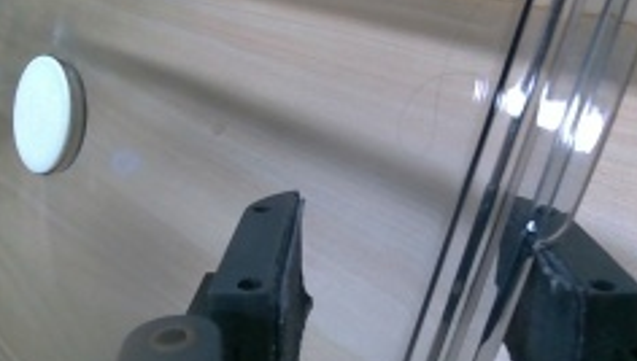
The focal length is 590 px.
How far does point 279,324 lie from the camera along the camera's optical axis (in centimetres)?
7.4

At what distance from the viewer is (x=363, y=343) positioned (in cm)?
16.1

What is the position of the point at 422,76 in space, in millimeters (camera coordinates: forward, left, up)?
(209, -37, 37)

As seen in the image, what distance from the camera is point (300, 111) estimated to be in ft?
0.732

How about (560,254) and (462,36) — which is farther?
(462,36)

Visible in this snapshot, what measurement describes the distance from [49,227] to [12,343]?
0.049 meters

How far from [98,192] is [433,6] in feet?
0.505

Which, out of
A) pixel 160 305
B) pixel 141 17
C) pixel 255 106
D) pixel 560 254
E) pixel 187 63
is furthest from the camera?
pixel 141 17

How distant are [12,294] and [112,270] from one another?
4.9cm

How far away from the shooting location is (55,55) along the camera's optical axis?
1.074 feet

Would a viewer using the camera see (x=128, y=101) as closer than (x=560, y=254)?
No

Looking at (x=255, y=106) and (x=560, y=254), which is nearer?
(x=560, y=254)

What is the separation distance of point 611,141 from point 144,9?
0.801 feet

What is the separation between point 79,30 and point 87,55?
2.8 cm

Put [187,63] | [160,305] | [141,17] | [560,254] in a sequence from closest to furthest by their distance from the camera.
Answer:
[560,254] < [160,305] < [187,63] < [141,17]

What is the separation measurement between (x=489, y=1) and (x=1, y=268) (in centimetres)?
22.1

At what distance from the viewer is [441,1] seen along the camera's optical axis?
22.6 centimetres

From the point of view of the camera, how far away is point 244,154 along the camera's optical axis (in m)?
0.223

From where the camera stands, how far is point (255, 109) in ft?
0.770

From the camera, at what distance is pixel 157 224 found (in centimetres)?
22.0

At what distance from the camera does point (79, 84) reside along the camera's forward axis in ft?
0.968

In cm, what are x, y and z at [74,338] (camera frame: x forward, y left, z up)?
(20.7, 8.5, -5.6)

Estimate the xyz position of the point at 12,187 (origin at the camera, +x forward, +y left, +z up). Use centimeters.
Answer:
(27.4, 13.9, -0.3)
